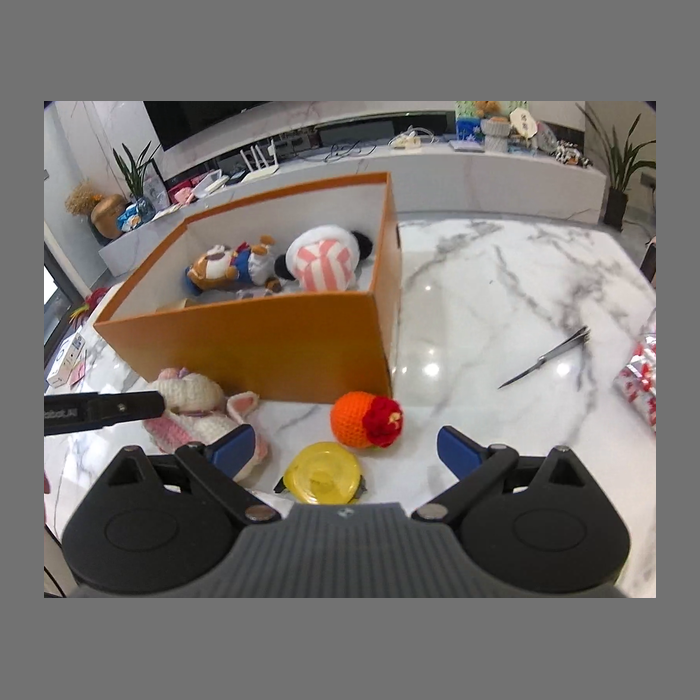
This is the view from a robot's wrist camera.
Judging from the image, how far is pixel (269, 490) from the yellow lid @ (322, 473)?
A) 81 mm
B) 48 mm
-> B
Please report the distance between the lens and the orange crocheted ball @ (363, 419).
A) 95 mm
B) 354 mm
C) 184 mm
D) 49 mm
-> C
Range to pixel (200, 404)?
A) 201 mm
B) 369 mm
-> A
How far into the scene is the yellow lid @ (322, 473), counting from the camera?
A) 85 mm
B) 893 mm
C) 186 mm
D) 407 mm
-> C
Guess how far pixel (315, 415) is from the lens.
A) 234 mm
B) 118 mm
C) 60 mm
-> A
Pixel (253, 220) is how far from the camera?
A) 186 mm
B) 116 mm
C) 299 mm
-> C
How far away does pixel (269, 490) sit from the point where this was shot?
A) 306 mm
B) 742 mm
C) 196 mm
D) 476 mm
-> C
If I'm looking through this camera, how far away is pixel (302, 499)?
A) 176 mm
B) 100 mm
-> A
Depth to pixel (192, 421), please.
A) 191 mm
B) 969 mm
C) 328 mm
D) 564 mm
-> A
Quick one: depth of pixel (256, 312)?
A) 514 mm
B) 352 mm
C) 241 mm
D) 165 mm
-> D
